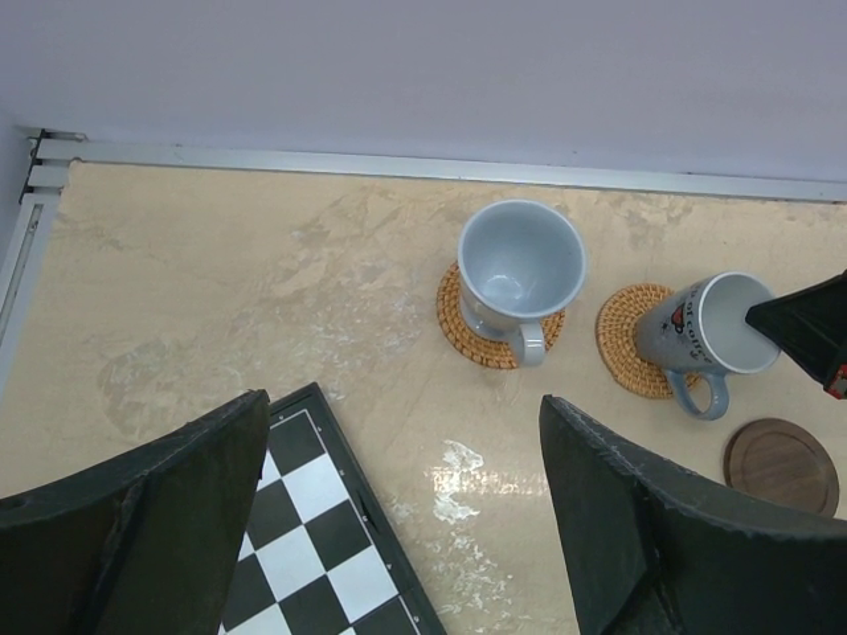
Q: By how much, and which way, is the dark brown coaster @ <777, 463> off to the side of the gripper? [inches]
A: About 11.1 in right, I think.
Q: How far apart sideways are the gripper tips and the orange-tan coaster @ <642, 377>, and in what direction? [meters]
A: My estimate is 0.181 m right.
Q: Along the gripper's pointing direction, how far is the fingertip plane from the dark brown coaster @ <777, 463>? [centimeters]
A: 10.2 cm or so.
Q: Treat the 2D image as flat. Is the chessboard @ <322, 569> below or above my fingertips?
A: The chessboard @ <322, 569> appears below the fingertips in the 2D image.
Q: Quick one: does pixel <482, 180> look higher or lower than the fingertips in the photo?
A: In the photo, pixel <482, 180> appears higher than the fingertips.
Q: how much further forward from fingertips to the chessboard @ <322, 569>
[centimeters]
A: 2.5 cm or so.
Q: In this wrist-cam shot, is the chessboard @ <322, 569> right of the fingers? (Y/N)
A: N
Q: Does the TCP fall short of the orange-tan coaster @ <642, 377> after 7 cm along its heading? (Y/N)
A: Y
